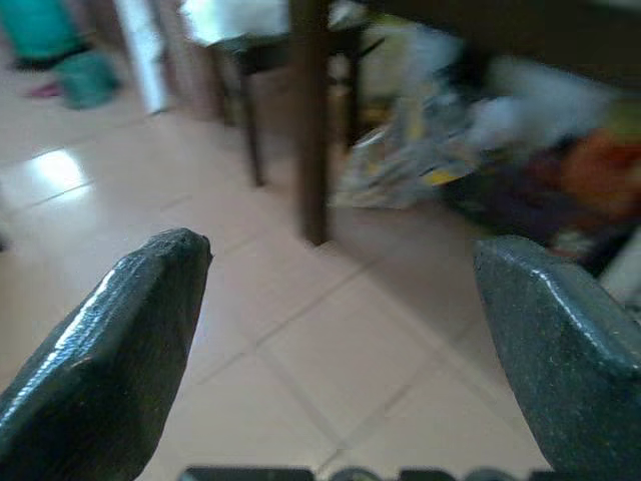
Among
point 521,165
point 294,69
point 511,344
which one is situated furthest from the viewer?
point 521,165

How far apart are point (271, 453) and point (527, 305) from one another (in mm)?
808

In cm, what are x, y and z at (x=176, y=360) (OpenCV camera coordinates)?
(-2.9, 2.5, 8.2)

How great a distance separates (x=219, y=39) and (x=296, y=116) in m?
0.351

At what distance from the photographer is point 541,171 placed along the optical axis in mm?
963

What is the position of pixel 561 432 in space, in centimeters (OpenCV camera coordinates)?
(4.0, 3.3, 6.8)

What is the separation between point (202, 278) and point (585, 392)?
0.078 metres

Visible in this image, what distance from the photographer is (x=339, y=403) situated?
82.2 centimetres

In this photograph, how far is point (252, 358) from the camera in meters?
0.887

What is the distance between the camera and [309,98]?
0.838 metres

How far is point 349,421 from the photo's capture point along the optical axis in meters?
0.799

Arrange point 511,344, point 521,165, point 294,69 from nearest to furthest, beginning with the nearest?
point 511,344 < point 294,69 < point 521,165

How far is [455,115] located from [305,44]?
0.441 meters

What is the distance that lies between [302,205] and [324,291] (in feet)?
0.712

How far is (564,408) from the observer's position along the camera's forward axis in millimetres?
67

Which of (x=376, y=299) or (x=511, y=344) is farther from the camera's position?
(x=376, y=299)

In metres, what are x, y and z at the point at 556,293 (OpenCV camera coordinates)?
(0.040, 0.010, 0.069)

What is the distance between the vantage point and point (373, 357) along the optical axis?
88.0 cm

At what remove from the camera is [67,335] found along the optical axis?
0.200 feet

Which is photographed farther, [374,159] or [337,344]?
[374,159]

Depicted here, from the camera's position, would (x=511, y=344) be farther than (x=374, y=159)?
No

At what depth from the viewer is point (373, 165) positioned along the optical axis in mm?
1140
